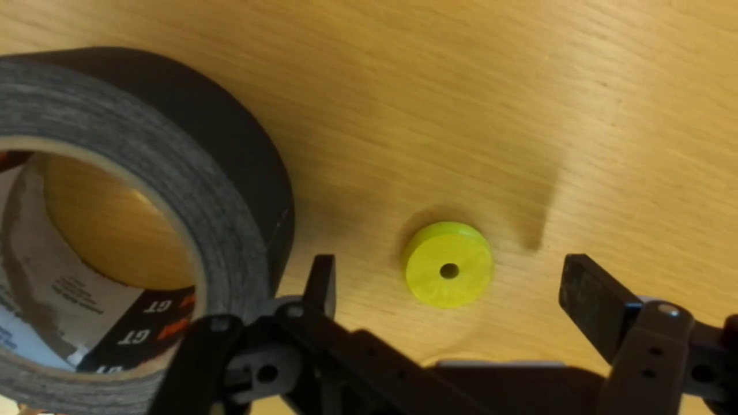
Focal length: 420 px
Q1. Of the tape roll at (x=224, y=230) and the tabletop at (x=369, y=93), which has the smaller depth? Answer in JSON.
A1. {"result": "tape roll"}

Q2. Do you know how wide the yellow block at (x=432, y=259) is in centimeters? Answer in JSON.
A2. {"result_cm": 3.5}

